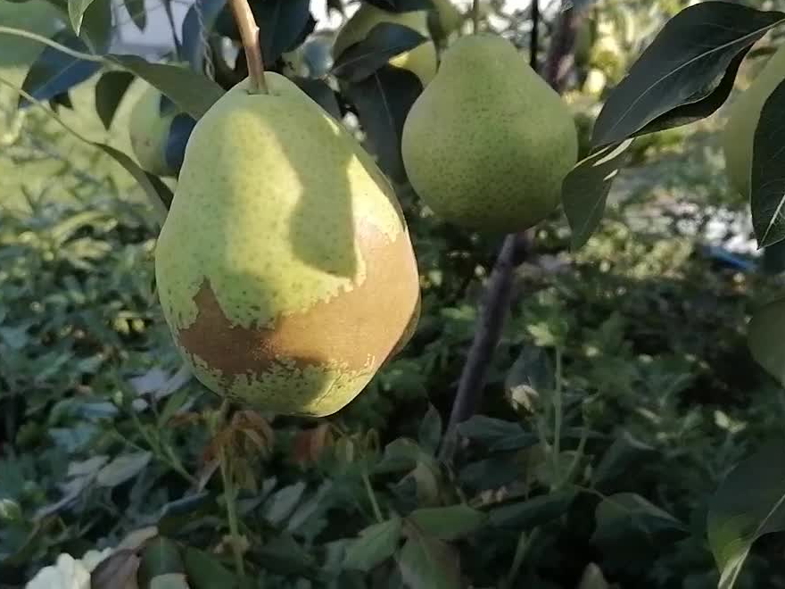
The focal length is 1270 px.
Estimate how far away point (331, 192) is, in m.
0.35
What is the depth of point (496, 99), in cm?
46.1
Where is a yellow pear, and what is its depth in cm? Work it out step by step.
Position in the image: (282, 254)
Opposite edges: (248, 79), (309, 415)
Size in pixels = √((309 − 248)² + (415 − 79)²) = 341 px
Real size ≈ 9.4 cm
Depth = focal length × real size ÷ size in pixels = 1270 × 9.4 ÷ 341 = 35.0 cm
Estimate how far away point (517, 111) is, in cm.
46.1
